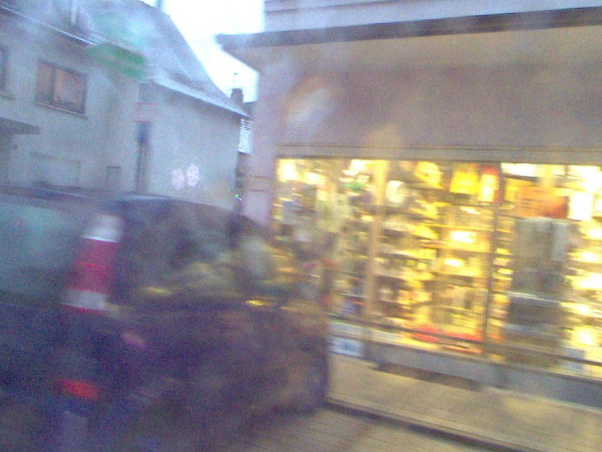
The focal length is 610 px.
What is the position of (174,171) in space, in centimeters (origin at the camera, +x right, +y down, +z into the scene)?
(-449, -186, 2137)

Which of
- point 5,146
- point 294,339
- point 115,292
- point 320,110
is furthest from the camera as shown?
point 5,146

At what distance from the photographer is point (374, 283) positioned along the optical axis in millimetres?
8272

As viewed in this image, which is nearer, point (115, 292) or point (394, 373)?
point (115, 292)

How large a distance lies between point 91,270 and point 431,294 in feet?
27.7

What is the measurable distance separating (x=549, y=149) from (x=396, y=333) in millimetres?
2658

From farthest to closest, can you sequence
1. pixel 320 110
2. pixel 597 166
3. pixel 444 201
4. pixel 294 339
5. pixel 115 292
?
pixel 444 201
pixel 320 110
pixel 597 166
pixel 294 339
pixel 115 292

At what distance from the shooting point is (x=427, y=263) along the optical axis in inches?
427

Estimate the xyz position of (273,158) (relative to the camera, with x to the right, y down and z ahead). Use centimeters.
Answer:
(-39, -88, 843)

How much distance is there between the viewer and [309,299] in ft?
15.3

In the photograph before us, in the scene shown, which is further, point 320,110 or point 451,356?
point 320,110

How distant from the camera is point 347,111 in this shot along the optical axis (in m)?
8.05

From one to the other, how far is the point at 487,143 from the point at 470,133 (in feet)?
0.70

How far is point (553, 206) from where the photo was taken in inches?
288

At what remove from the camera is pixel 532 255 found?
729cm

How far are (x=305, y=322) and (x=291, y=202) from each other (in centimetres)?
381

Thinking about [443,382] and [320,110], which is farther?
[320,110]

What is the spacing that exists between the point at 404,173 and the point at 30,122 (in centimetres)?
1353

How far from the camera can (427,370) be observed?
7309 mm

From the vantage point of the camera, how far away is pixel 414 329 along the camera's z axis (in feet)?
26.9

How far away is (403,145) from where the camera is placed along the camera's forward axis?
770 centimetres

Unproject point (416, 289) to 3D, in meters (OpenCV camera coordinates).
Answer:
(1.63, 0.88, 8.95)

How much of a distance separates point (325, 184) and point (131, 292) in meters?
6.73
